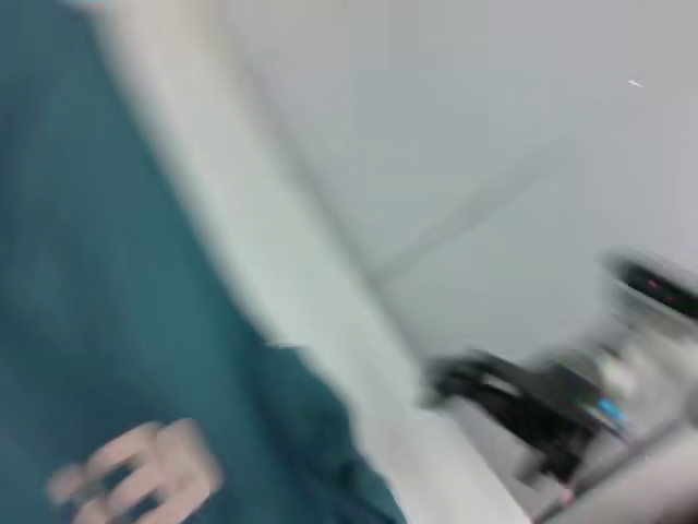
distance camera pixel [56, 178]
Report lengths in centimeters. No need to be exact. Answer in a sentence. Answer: The z-distance from the camera to pixel [56, 178] is 43 cm.
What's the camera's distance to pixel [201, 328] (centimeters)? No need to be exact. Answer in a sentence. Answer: The distance between the lens and pixel [201, 328] is 47 cm.
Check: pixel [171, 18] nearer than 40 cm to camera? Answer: no
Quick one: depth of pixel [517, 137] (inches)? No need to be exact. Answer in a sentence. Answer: In camera coordinates, pixel [517, 137] has a depth of 35 in.
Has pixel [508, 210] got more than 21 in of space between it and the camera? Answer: yes
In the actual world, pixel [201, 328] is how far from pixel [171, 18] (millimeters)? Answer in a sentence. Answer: Going straight from pixel [201, 328] to pixel [171, 18] covers 491 mm.
